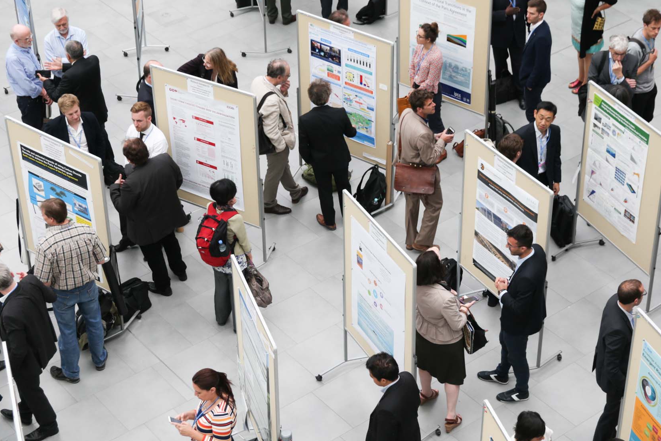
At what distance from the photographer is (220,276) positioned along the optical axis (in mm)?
9658

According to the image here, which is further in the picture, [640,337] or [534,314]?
[534,314]

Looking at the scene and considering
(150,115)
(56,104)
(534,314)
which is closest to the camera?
(534,314)

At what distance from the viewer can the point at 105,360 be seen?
9.68 meters

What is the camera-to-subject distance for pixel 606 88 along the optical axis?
10657 millimetres

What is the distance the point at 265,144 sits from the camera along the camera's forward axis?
10.7m

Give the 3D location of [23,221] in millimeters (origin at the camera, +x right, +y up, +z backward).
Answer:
(-2764, -8, -10114)

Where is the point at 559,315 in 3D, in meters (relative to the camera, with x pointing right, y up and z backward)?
(2.06, -0.85, -9.95)

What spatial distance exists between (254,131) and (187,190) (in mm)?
1188

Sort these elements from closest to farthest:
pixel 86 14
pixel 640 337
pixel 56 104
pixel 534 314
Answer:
pixel 640 337 < pixel 534 314 < pixel 56 104 < pixel 86 14

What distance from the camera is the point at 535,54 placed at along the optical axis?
11423 millimetres

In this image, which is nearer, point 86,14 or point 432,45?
point 432,45

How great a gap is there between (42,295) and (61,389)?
1.25 meters

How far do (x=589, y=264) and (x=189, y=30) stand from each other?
249 inches

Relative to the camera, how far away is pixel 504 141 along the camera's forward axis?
928 cm

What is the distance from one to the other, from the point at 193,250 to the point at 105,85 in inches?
129

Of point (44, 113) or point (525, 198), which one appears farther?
point (44, 113)

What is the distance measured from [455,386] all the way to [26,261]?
14.6ft

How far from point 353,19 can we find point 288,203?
3.75 meters

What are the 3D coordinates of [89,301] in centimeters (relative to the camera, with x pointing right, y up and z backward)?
(-199, -67, -926)

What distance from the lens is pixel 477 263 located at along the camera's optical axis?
954 centimetres

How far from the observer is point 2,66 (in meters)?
13.7

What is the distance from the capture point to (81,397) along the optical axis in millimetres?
9374
